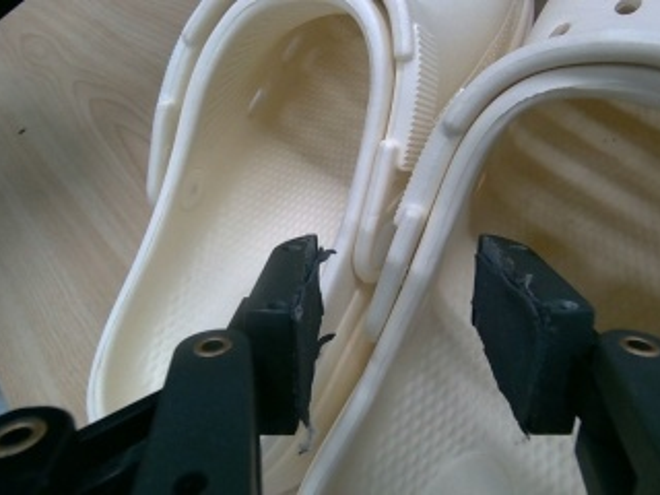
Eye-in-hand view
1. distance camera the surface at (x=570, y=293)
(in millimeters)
roughly 72 millimeters
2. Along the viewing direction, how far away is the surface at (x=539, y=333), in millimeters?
roughly 69 millimeters
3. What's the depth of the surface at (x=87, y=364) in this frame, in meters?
roughly 0.214 meters
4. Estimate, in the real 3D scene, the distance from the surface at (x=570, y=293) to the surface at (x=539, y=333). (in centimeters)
roughly 1.0 centimeters
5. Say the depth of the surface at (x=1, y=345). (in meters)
roughly 0.235 meters
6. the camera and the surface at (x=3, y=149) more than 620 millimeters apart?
no
